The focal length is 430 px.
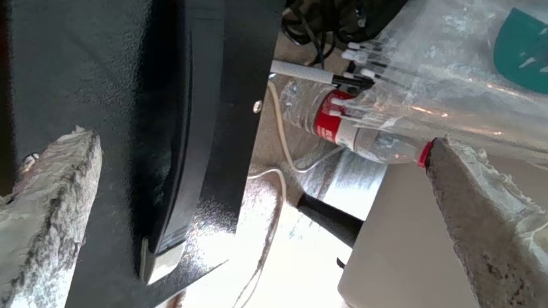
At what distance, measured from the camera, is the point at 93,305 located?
253mm

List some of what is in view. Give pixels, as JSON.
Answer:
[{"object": "plastic bag", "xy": [501, 47]}, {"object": "bottle", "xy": [355, 127]}]

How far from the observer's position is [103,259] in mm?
248

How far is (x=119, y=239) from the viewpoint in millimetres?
255

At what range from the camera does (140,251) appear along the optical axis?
0.897 ft

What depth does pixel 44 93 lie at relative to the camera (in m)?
0.19
